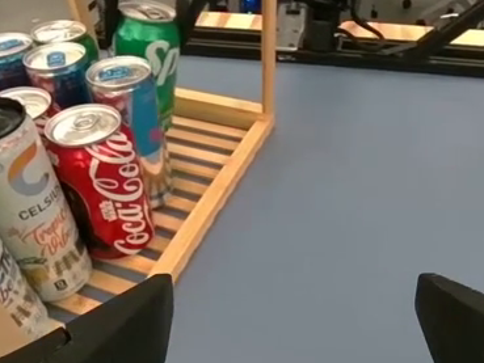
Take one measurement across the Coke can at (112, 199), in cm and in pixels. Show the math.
Real size ≈ 12.8 cm
Opposite edges: (75, 107), (134, 253)
Size in the image = sqrt((134 - 75)^2 + (253 - 107)^2) = 157 px
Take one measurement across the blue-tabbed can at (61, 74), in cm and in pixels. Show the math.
Real size ≈ 4.6 cm
Opposite edges: (32, 83), (86, 68)
Size in the image = sqrt((86 - 32)^2 + (83 - 68)^2) = 56 px
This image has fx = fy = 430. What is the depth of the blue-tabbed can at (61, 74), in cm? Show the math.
Depth = focal length * real size / size in the image = 430 * 4.6 / 56 = 35.3 cm
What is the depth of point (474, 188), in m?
0.448
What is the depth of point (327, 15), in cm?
60.0
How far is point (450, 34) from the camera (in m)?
0.587
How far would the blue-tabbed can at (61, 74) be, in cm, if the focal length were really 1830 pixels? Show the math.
Depth = focal length * real size / size in the image = 1830 * 4.6 / 56 = 150.3 cm
